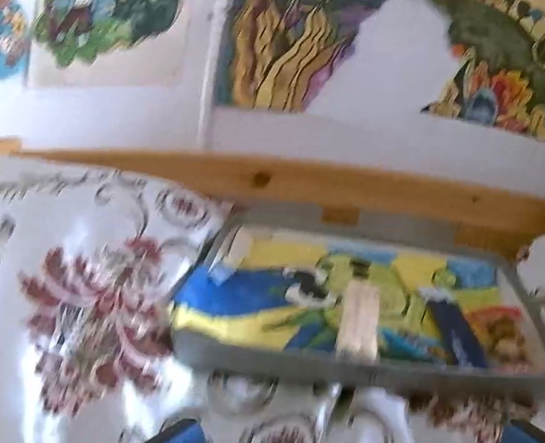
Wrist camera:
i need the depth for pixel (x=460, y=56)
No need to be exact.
0.61m
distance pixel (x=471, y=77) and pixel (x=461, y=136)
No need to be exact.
0.09m
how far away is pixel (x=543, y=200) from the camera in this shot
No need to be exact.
0.57m
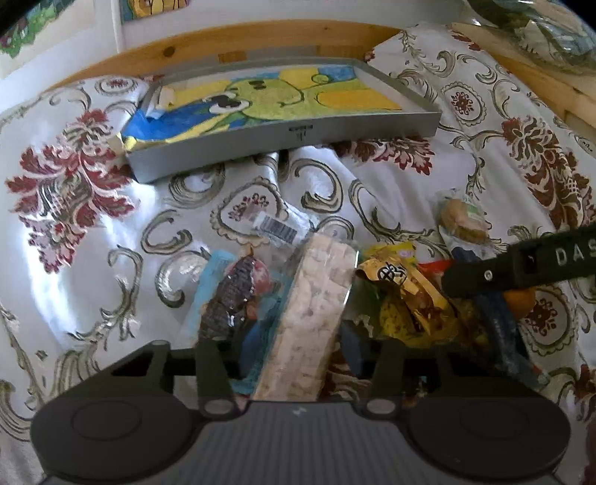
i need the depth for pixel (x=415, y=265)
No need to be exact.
0.21m
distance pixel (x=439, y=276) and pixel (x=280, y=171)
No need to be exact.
0.18m
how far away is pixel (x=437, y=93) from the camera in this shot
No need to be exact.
0.31m
